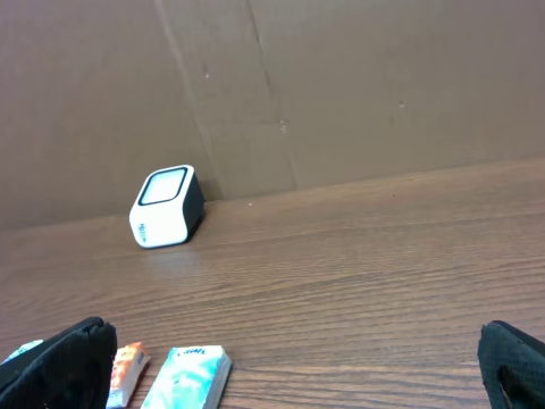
[request] Give the depth of point (x=204, y=26) relative to the camera. Tell me briefly.
[reply] Point (x=204, y=26) sits about 56.8 centimetres away.
[request] Give the depth of point (x=542, y=193) relative to the camera. Tell me briefly.
[reply] Point (x=542, y=193) sits about 43.4 centimetres away.
[request] Give the depth of point (x=82, y=53) relative to the camera. Tell me briefly.
[reply] Point (x=82, y=53) sits about 64.7 centimetres away.
[request] Give the depth of point (x=45, y=334) relative to the camera. Tell me briefly.
[reply] Point (x=45, y=334) sits about 46.3 centimetres away.
[request] Give the depth of point (x=472, y=96) relative to the camera. Tell me briefly.
[reply] Point (x=472, y=96) sits about 50.9 centimetres away.
[request] Give the depth of point (x=497, y=198) relative to the camera. Tell me briefly.
[reply] Point (x=497, y=198) sits about 45.1 centimetres away.
